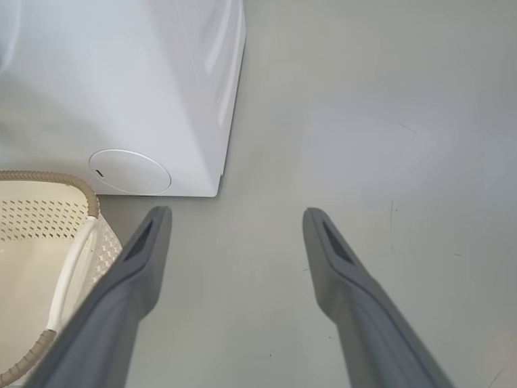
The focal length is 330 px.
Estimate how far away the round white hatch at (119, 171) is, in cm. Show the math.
True size ~ 10.7 cm
Opposite edges: (91, 170), (169, 174)
Size in the image = sqrt((169 - 91)**2 + (174 - 170)**2) = 78 px
Distance from the camera = focal length * true size / size in the image = 330 * 10.7 / 78 = 45.3 cm
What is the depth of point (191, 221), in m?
0.47
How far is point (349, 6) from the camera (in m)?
0.75
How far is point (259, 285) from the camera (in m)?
0.41
